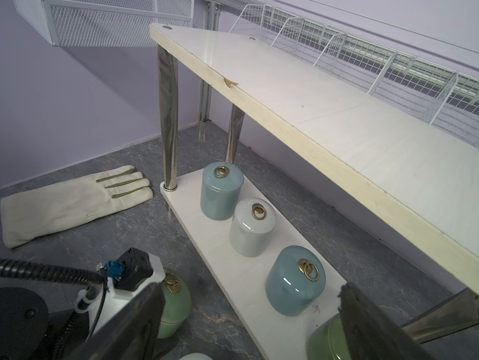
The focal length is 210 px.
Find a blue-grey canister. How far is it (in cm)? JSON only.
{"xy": [221, 194], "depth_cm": 37.4}
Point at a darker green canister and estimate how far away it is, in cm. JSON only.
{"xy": [324, 346], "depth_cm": 26.0}
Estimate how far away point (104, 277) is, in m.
0.212
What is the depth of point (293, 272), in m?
0.294
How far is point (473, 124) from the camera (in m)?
0.389
